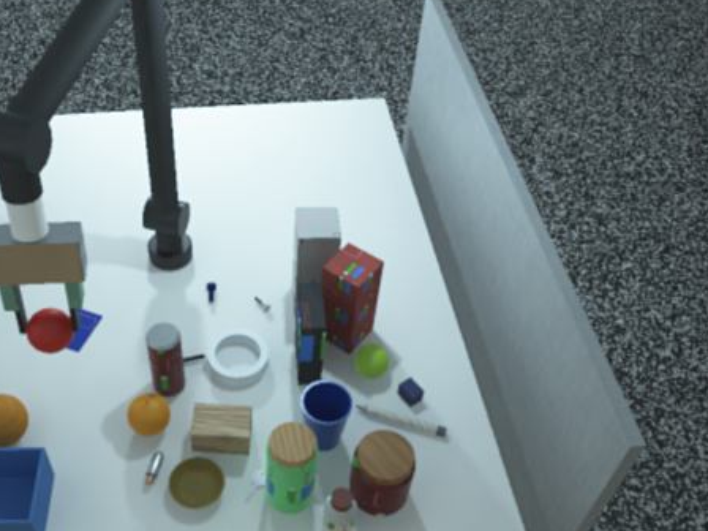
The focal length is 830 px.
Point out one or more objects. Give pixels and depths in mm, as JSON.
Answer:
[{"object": "jar", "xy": [381, 473], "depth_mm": 1144}, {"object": "box", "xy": [310, 332], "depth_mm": 1257}, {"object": "marker", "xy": [403, 421], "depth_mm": 1312}]

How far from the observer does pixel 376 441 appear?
117.7cm

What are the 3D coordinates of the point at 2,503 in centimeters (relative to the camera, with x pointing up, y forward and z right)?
(-34.7, 116.3, -51.0)

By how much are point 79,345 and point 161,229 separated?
9.61 inches

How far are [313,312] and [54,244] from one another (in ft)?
1.434

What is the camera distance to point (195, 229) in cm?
157.9

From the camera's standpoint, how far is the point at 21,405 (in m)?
1.215

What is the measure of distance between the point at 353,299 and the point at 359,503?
0.309 metres

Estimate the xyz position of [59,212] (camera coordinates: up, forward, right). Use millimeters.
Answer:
(104, 1580, -575)

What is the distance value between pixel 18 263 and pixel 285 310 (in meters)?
0.573

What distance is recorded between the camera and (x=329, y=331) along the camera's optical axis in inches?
55.12

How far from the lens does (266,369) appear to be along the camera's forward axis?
1.371 metres

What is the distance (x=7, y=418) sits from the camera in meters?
1.185

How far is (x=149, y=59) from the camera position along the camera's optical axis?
120.4 centimetres

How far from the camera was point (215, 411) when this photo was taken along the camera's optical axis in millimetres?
1247
